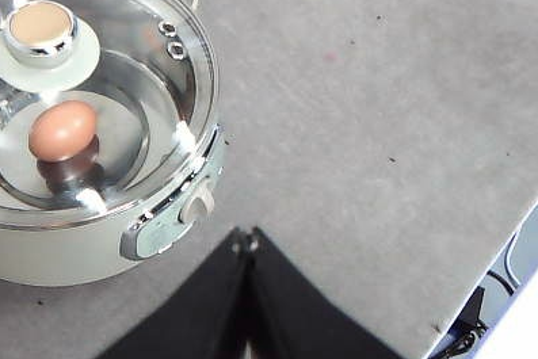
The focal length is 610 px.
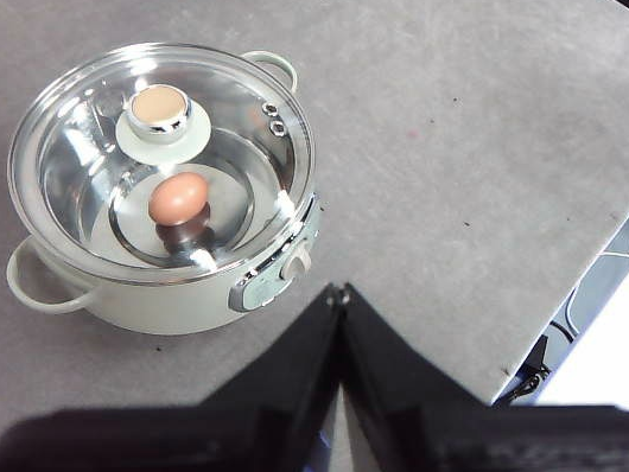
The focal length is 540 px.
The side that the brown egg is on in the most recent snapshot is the left.
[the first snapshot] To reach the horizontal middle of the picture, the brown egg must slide right.
